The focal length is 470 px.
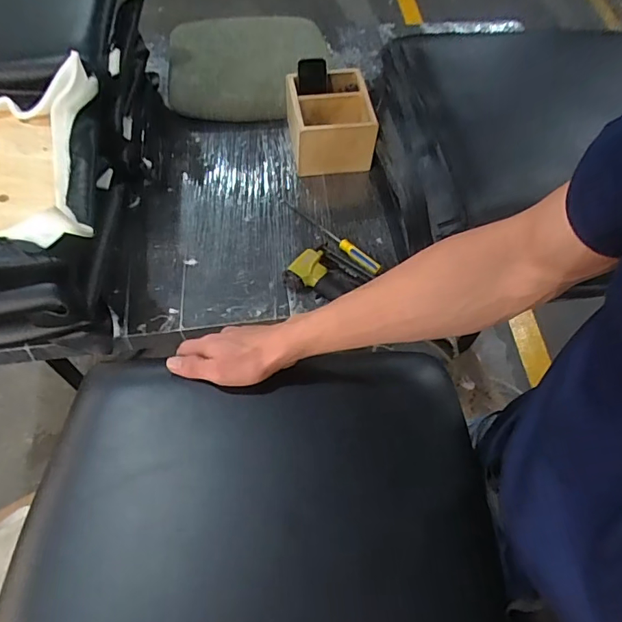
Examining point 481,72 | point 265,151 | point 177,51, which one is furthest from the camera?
point 177,51

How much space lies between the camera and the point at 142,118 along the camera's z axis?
4.103ft

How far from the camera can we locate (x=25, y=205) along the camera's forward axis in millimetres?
891

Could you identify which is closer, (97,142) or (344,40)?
(97,142)

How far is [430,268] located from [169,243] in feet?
2.75

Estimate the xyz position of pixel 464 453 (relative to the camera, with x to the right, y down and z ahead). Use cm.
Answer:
(16.0, 14.9, 48.0)

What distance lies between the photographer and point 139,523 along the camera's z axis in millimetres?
418

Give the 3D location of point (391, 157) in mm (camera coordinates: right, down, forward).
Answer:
(181, -340, 1089)

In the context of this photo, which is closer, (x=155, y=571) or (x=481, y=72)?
(x=155, y=571)

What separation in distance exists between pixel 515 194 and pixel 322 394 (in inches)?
31.20

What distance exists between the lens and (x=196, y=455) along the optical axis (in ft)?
1.49

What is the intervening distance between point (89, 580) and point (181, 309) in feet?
2.29

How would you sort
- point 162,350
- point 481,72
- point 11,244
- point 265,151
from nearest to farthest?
1. point 11,244
2. point 162,350
3. point 481,72
4. point 265,151

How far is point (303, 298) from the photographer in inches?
41.22

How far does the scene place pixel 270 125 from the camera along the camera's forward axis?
1.37 m

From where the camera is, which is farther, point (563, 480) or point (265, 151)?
point (265, 151)

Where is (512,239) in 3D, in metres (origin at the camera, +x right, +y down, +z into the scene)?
(0.162, -0.057, 0.384)

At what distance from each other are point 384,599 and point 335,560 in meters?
0.05

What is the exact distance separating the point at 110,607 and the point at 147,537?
0.06 m

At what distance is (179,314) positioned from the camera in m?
1.03

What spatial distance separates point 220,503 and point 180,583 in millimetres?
75

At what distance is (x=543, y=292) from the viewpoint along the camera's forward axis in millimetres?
387

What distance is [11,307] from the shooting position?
0.87m
